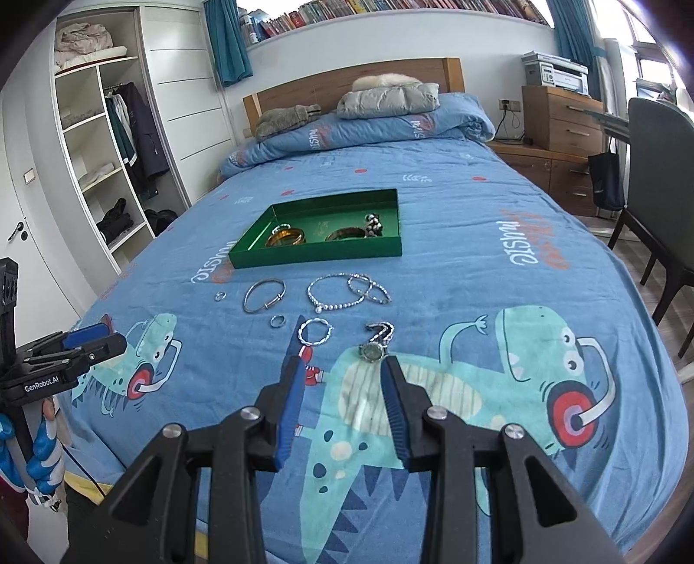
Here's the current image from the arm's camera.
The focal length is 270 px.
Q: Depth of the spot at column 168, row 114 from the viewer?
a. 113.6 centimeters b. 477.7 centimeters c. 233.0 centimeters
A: a
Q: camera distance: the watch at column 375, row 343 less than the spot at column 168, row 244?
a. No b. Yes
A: b
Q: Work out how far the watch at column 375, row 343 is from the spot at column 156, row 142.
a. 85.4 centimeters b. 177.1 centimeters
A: b
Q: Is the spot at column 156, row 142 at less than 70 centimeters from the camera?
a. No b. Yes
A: a
